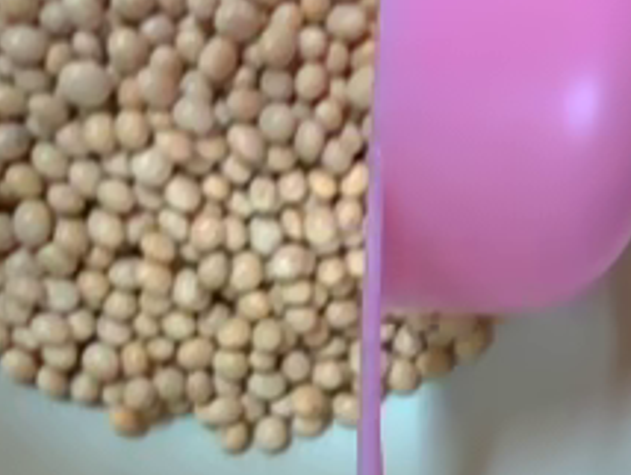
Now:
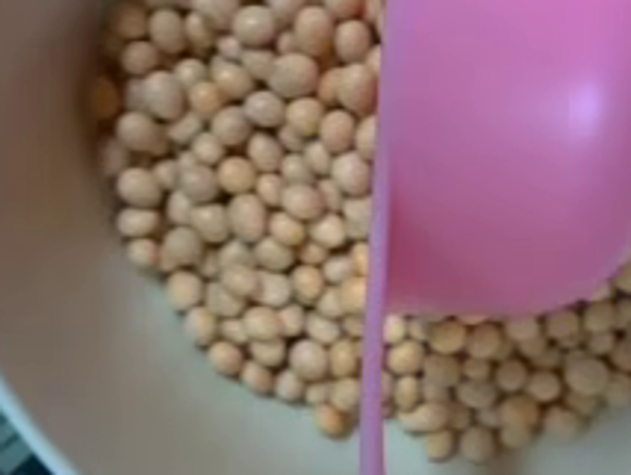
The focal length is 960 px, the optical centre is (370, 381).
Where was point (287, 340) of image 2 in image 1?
[78, 344]
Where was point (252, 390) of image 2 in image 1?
[47, 395]
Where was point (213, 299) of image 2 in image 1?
[2, 308]
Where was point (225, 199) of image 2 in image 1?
[8, 208]
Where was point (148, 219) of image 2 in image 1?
out of view
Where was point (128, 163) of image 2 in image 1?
out of view
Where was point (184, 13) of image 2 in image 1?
out of view
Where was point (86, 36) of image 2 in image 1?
out of view
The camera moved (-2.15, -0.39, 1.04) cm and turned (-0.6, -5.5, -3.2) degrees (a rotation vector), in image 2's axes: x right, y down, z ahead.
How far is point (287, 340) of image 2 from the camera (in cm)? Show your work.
In image 1: (78, 344)
Lens distortion: small
Corrected for the turn = (78, 344) rotated by (0.6, 5.5, 3.2) degrees = (179, 322)
Parallax in x = 179 - 287 = -108 px
Pixels from centre = 179 - 370 = -191 px
Depth = (focal length * move right - pixels from centre * move ahead) / parallax = (960 * (-2.15) - (-191) * 1.04) / (-108) = (-2064 - (-198.64)) / (-108) = -1865.36 / (-108) = 17.3 cm
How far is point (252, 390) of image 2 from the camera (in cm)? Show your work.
In image 1: (47, 395)
Lens distortion: small
Corrected for the turn = (47, 395) rotated by (0.6, 5.5, 3.2) degrees = (147, 370)
Parallax in x = 147 - 252 = -105 px
Pixels from centre = 147 - 370 = -223 px
Depth = (focal length * move right - pixels from centre * move ahead) / parallax = (960 * (-2.15) - (-223) * 1.04) / (-105) = (-2064 - (-231.92)) / (-105) = -1832.08 / (-105) = 17.4 cm
